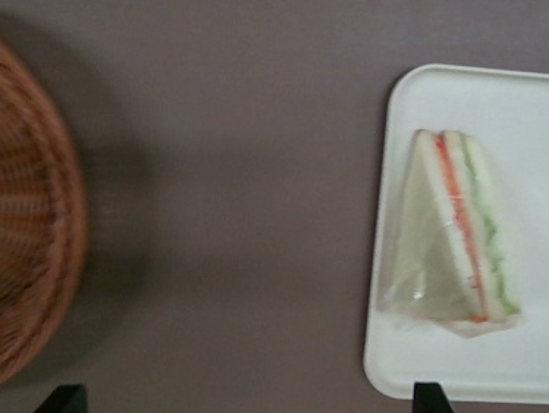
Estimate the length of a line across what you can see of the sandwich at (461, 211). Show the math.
Actual size ≈ 14.1 cm
Endpoints: (453, 322), (467, 136)
Size in pixels = √((467 − 453)² + (322 − 136)²) = 187 px
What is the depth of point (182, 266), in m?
0.44
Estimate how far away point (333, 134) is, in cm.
43.6
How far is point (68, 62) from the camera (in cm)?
41.4
